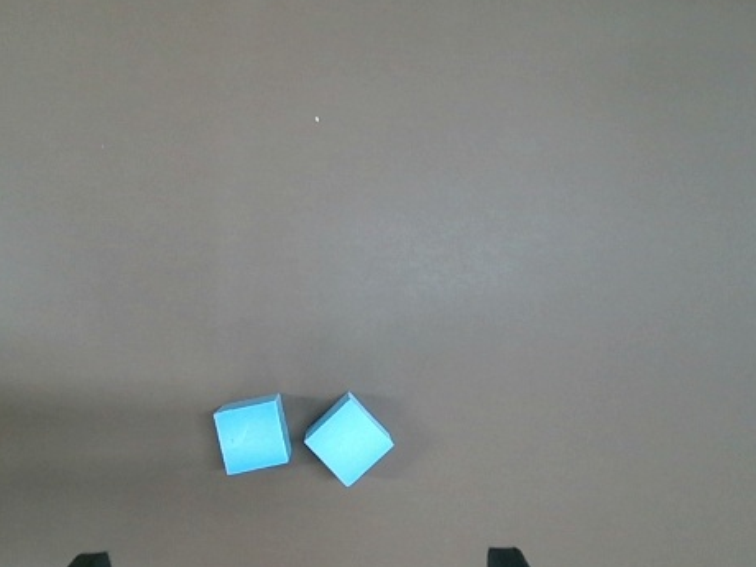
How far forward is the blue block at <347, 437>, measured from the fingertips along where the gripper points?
43.1 centimeters
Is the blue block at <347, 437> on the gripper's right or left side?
right
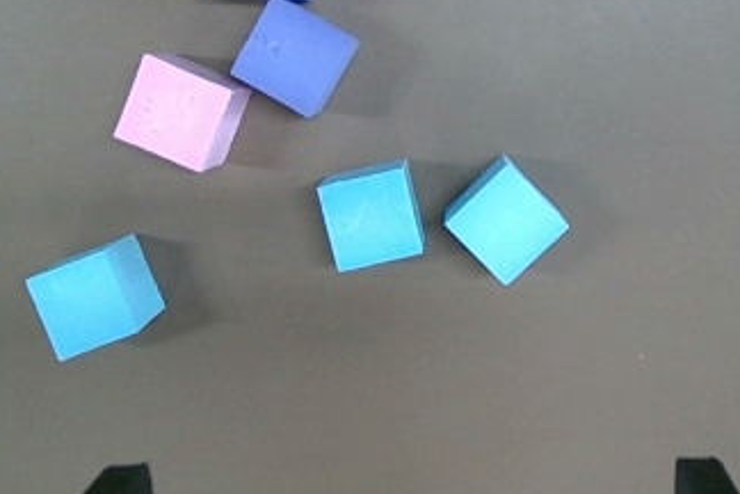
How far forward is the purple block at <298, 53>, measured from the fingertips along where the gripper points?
42.9 centimeters
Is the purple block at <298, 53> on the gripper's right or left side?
left
